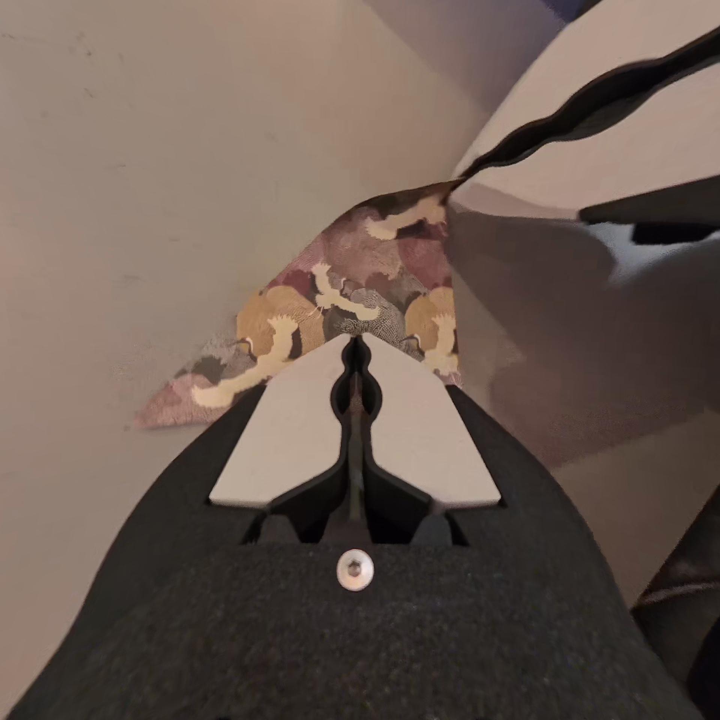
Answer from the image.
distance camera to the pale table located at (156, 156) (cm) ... 14.9
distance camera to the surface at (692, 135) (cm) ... 8.1
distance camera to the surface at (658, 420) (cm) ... 15.8
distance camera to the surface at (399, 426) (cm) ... 8.1
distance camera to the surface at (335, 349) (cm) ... 11.3
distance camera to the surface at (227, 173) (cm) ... 15.2
